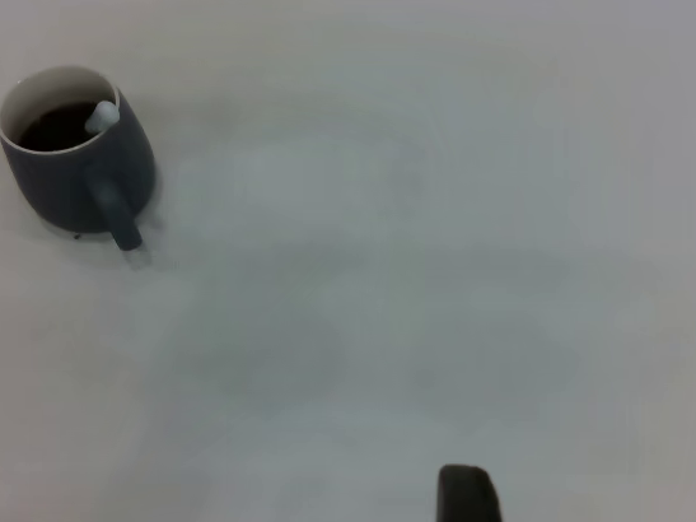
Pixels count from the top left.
> How long is the cup located at 75,155, as best you can tell? Tell me briefly.
About 13.5 cm, I think.
> How broad is the cup located at 75,155? Tell me briefly.
Around 9.4 cm, I'd say.
